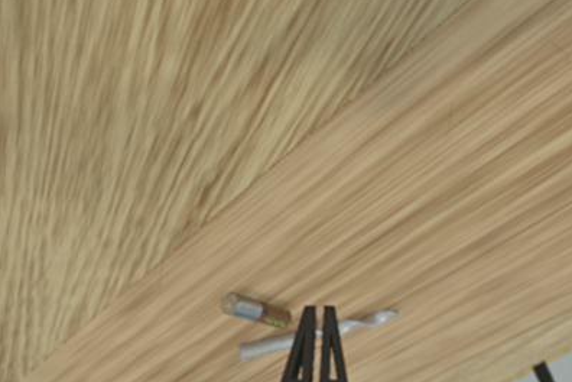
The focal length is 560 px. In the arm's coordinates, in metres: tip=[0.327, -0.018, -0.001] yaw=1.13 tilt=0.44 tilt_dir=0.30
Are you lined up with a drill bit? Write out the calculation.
Drill bit: pixel (286, 337)
Spot straight below the gripper: (268, 136)
Gap right in the image ≈ -0.015 m, ignoring height (the point only appears right of the landing spot because of the viewpoint)
Gap up in the image ≈ -0.171 m
Image right, in the arm's axes = (cos(yaw), sin(yaw)) = (cos(1.13), sin(1.13)) = (0.427, 0.904)
Image up, in the arm's axes = (-sin(yaw), cos(yaw)) = (-0.904, 0.427)
Move = gap right × image right + gap up × image up = -0.015 × (0.427, 0.904) + (-0.171) × (-0.904, 0.427) = (0.148, -0.087) m
Target = tip + move = (0.327, -0.018) + (0.148, -0.087) = (0.475, -0.105) m
Length of the move = √(0.148² + (-0.087)²) = 0.172 m
Lined up (within 0.02 m)? 0.172 ≥ 0.02, so no
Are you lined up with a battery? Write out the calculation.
Battery: pixel (256, 311)
Spot straight below the gripper: (268, 136)
Gap right in the image ≈ -0.024 m
Gap up in the image ≈ -0.112 m
Image right, in the arm's axes = (cos(yaw), sin(yaw)) = (cos(1.13), sin(1.13)) = (0.427, 0.904)
Image up, in the arm's axes = (-sin(yaw), cos(yaw)) = (-0.904, 0.427)
Move = gap right × image right + gap up × image up = -0.024 × (0.427, 0.904) + (-0.112) × (-0.904, 0.427) = (0.091, -0.070) m
Target = tip + move = (0.327, -0.018) + (0.091, -0.070) = (0.418, -0.088) m
Length of the move = √(0.091² + (-0.070)²) = 0.115 m
Lined up (within 0.02 m)? 0.115 ≥ 0.02, so no
